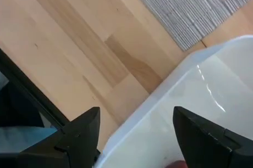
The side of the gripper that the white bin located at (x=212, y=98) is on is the right.
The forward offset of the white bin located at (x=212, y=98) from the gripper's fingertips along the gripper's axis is ten centimetres.
